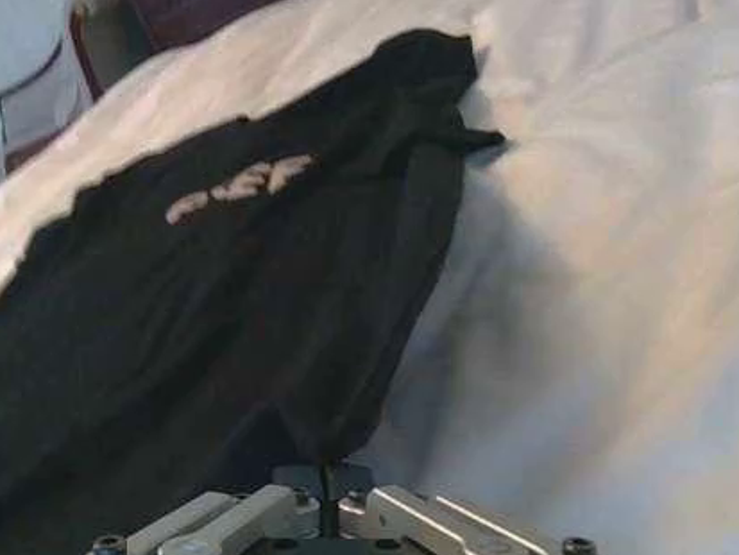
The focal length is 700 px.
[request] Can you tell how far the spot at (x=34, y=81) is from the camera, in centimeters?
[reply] Close to 369.2 cm.
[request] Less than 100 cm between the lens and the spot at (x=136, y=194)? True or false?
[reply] True
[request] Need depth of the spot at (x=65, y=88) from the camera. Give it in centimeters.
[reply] 325.7 cm or so.
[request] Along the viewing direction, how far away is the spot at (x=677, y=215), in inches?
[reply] 14.6 in or so.
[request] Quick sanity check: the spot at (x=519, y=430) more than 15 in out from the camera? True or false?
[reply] False
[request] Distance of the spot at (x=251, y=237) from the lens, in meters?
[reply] The camera is 0.547 m from the spot at (x=251, y=237).
